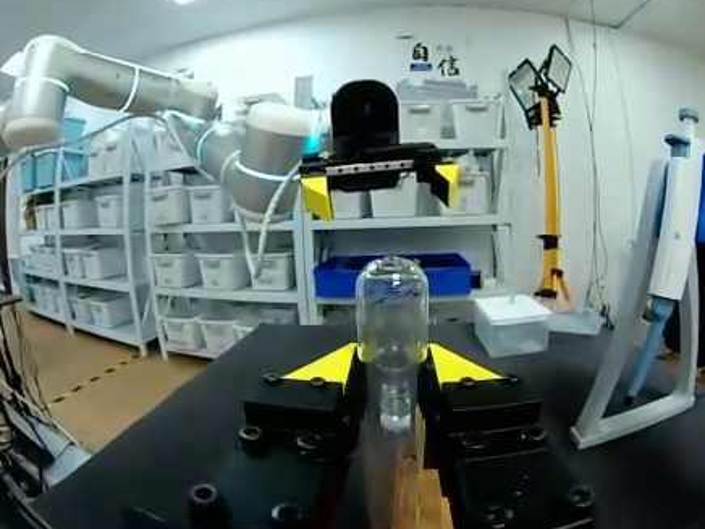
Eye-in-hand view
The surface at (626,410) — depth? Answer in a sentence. It's about 0.26 m away.
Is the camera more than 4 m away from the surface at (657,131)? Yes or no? no
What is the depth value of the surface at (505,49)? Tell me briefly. About 1.99 m from the camera.
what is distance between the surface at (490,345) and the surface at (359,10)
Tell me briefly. approx 2.67 m
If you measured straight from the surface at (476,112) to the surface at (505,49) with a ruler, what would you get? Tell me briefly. About 0.95 m apart.
